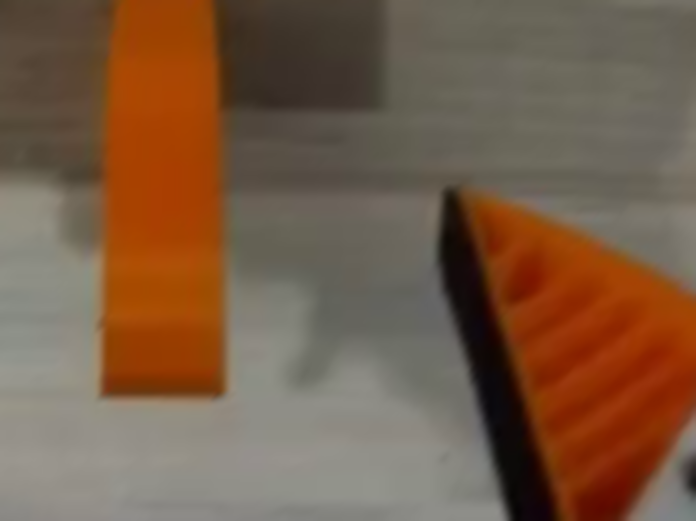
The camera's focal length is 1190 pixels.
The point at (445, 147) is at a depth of 27 cm.
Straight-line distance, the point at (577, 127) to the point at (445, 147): 3 cm.
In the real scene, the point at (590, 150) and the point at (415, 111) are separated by 4 cm, point to point.
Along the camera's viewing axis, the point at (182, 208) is 19 cm out.
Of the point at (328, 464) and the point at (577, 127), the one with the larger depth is the point at (328, 464).
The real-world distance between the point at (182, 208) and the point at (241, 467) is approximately 14 cm.
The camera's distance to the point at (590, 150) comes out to 27 cm.
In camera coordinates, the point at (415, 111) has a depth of 26 cm.
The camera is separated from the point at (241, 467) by 31 cm.
